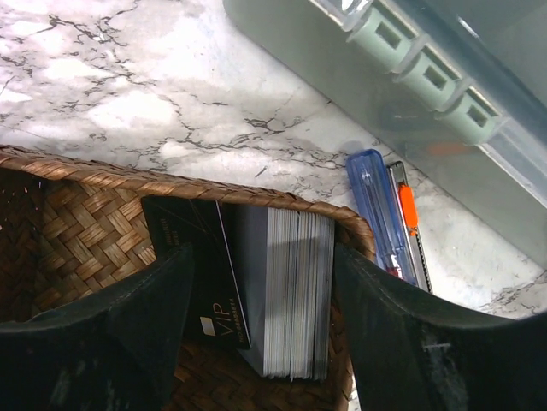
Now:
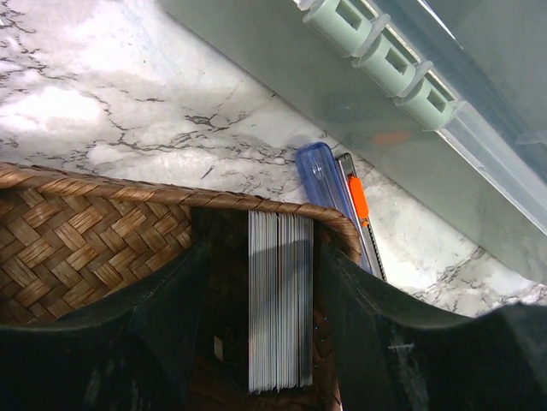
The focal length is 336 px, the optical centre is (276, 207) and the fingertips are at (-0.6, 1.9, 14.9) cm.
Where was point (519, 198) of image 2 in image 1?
out of view
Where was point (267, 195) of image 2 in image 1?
[316, 197]
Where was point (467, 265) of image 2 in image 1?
[530, 289]
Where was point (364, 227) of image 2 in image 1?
[412, 236]
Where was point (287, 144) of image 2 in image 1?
[339, 149]
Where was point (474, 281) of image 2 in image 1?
[537, 307]
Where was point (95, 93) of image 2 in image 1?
[169, 97]
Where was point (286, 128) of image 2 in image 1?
[340, 133]
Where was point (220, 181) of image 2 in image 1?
[272, 181]
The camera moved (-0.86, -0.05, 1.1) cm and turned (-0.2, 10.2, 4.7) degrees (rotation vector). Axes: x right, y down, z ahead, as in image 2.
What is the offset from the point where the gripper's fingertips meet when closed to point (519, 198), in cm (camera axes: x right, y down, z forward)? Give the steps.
Match in image 1: out of view, so can't triangulate
Estimated depth ≈ 13.6 cm
Right of the camera ≈ 10.0 cm
Down from the camera ≈ -0.4 cm
From the fingertips = (right, down, depth) - fingertips = (10.0, -0.4, 13.6) - (-0.6, 1.9, 14.9) = (10.6, -2.3, -1.3) cm
Between the fingers? no
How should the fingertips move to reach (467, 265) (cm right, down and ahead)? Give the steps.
Match in image 1: (530, 289)
Lens distortion: small
With the camera's turn undone = (530, 289) rotated by (0.2, -10.2, -4.7) degrees = (451, 263)
Parallax in x = 451 - 467 = -16 px
Pixels from centre = 451 - 276 = 175 px
Depth = (focal length × move right - pixels from centre × move ahead) / parallax = (336 × (-0.86) - 175 × 1.1) / (-16) = (-288.96 - 192.5) / (-16) = -481.46 / (-16) = 30.1 cm
Right of the camera ≈ 17.4 cm
Down from the camera ≈ 5.2 cm
From the fingertips = (right, down, depth) - fingertips = (17.4, 5.2, 30.1) - (-0.6, 1.9, 14.9) = (18.0, 3.3, 15.2) cm
Between the fingers? no
